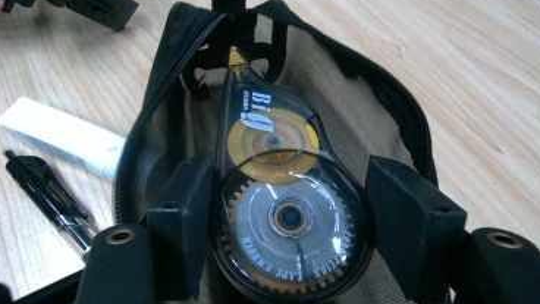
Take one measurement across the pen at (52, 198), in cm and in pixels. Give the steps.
True size ≈ 1.4 cm
Edge pixels: (40, 209), (63, 190)
Size in pixels = sqrt((63 - 40)^2 + (209 - 190)^2) = 30 px
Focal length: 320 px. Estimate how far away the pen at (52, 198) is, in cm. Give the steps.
Depth = focal length * true size / size in pixels = 320 * 1.4 / 30 = 14.9 cm
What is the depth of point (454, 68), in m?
0.233
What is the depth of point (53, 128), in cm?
15.8
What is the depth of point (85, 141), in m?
0.155
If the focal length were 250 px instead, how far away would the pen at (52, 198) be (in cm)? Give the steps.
Depth = focal length * true size / size in pixels = 250 * 1.4 / 30 = 11.7 cm
